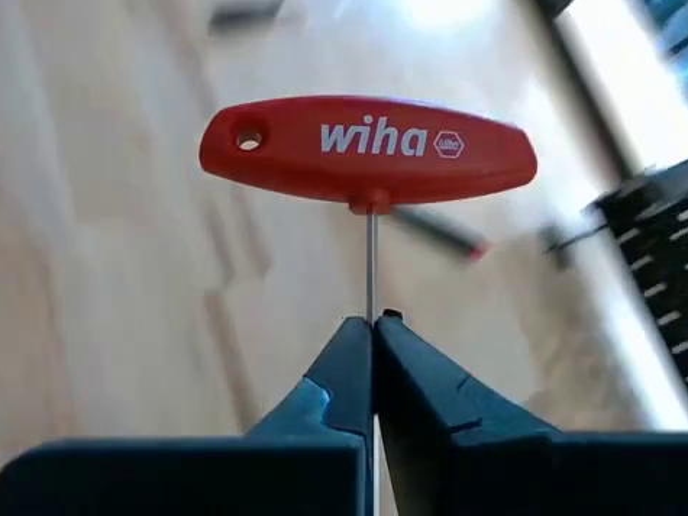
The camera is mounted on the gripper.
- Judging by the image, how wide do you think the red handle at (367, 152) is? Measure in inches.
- 1.0in
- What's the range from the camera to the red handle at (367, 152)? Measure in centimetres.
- 10.3cm
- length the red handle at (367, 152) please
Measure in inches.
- 3.0in
